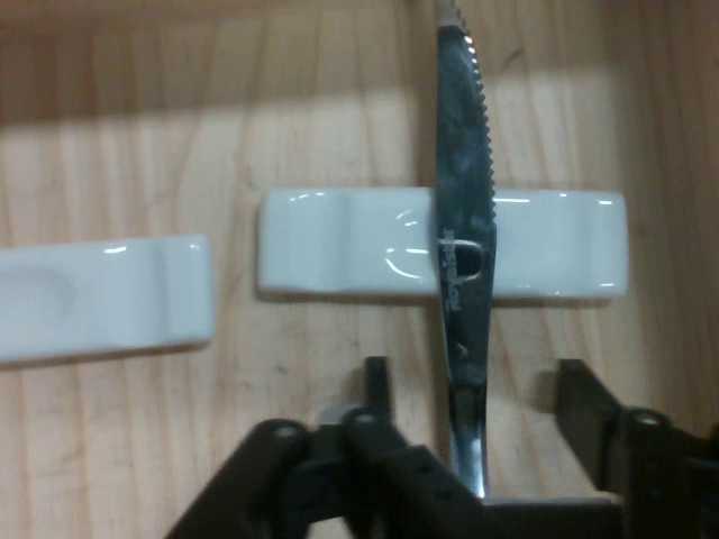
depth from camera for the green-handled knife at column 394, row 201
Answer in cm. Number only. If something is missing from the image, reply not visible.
not visible
